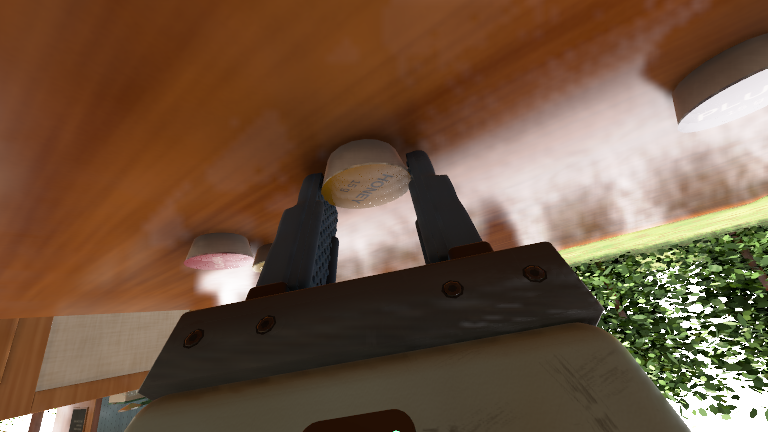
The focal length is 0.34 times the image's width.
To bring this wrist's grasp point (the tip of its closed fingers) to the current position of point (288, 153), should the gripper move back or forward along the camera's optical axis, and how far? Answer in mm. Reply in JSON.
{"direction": "back", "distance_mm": 23}

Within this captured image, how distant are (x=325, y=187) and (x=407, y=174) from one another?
0.126 feet

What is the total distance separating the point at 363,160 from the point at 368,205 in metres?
0.041

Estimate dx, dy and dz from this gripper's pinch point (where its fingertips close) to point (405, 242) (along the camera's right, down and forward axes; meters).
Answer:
(0.032, 0.047, 0.157)

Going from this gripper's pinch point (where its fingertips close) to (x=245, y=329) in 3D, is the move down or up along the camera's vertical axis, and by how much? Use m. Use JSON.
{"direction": "down", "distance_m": 0.043}

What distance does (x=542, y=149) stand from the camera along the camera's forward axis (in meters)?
0.167

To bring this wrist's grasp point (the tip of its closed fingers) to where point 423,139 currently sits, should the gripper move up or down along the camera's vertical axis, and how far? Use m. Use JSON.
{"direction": "up", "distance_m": 0.021}

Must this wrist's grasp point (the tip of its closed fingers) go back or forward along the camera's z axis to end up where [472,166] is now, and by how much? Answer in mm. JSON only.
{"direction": "forward", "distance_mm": 19}

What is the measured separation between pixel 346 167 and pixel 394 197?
1.59 inches

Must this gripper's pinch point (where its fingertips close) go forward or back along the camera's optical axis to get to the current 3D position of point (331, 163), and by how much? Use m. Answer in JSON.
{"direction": "back", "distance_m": 0.025}

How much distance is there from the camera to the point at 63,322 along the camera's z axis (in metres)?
0.580

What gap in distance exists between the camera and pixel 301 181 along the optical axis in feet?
0.505

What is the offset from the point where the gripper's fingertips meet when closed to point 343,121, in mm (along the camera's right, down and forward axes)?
(-9, -22, -37)

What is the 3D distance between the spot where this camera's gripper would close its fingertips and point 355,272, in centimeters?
28.9

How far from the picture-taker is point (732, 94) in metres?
0.115

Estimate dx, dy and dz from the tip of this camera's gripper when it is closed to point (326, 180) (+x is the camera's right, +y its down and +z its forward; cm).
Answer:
(-1.8, 0.1, -2.8)

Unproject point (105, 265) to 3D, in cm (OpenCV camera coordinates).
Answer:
(-22.1, 3.9, 22.0)

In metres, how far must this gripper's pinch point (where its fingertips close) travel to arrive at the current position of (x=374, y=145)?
0.031

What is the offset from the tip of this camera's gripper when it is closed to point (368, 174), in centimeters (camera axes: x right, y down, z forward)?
(0.1, -0.1, -2.9)

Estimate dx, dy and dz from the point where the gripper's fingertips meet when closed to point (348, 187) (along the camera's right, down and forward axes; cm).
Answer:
(-0.9, 0.4, -2.1)
